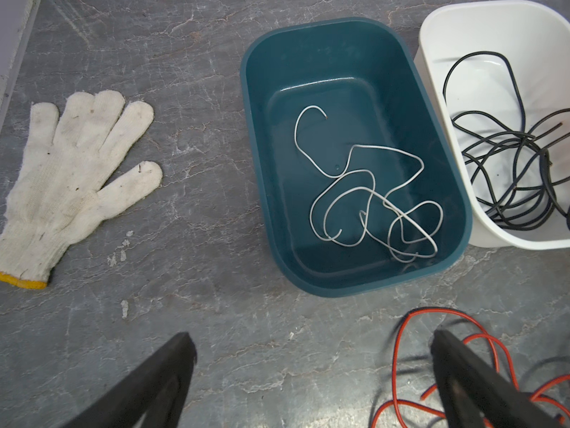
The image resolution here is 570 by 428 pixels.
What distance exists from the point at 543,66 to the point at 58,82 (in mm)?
578

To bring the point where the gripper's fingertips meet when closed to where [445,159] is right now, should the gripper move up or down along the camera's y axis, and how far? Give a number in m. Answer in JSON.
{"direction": "up", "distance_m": 0.093}

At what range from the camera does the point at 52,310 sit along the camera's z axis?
25.3 centimetres

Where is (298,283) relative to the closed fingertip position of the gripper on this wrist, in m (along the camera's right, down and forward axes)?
(0.002, -0.003, 0.080)

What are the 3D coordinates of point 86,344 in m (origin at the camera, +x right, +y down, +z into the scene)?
(-0.181, 0.111, 0.241)

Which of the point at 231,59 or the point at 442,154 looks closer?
the point at 442,154

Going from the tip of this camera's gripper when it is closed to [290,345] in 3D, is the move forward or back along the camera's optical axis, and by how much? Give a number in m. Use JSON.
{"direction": "forward", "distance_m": 0.131}

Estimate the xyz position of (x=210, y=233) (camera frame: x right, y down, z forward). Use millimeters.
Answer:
(-76, 18, 259)

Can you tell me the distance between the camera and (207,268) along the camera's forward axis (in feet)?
0.820

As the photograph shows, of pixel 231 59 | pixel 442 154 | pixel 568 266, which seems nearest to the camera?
pixel 442 154

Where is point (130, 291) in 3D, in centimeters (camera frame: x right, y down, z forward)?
(-14.8, 7.0, 25.1)

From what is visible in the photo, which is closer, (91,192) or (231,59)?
(91,192)

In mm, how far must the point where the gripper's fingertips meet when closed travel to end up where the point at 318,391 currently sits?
155

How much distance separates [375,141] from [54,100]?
0.389 metres

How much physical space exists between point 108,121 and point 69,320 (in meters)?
0.199

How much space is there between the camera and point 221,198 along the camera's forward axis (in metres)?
0.269

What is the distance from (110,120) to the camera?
0.978 feet

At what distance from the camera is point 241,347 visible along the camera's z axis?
0.228 m

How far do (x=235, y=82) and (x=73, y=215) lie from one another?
22.3cm

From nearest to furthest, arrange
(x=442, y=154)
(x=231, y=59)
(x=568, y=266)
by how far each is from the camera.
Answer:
1. (x=442, y=154)
2. (x=568, y=266)
3. (x=231, y=59)

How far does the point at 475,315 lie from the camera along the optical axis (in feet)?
0.708

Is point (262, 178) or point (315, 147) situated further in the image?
point (315, 147)

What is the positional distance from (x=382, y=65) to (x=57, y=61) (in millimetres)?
408

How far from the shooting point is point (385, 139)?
0.868 feet

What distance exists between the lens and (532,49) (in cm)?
24.5

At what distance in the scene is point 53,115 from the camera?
30.7cm

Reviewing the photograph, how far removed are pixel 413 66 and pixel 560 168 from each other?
20.1 centimetres
